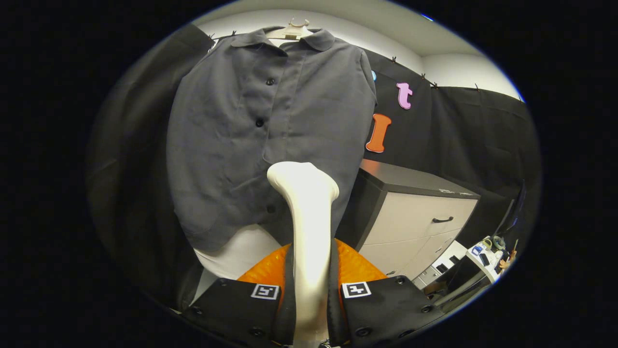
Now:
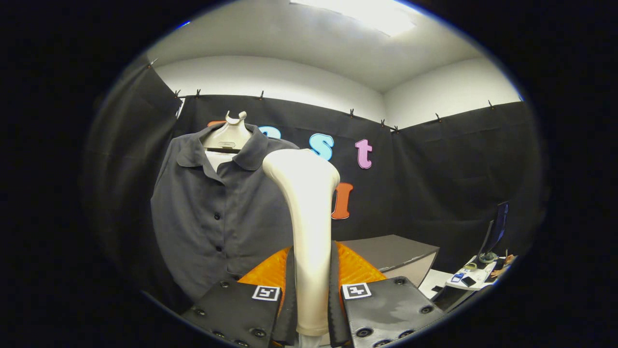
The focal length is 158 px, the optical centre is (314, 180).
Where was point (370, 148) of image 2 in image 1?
[410, 92]
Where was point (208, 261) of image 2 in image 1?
[237, 146]
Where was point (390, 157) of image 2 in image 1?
[428, 108]
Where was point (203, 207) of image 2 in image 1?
[253, 74]
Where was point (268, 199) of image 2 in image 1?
[335, 74]
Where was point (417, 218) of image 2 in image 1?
[445, 173]
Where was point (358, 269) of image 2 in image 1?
on the gripper
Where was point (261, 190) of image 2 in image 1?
[328, 65]
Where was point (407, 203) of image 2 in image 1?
[438, 156]
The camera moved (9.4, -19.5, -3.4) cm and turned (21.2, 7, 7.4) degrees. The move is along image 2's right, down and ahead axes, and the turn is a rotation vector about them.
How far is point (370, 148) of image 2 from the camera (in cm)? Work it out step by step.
Match in image 1: (410, 92)
Lens distortion: too large to triangulate
Depth by eye ~ 138.6 cm
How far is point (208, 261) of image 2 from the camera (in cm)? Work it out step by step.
Match in image 1: (237, 146)
Lens distortion: too large to triangulate
Depth by eye ~ 27.7 cm
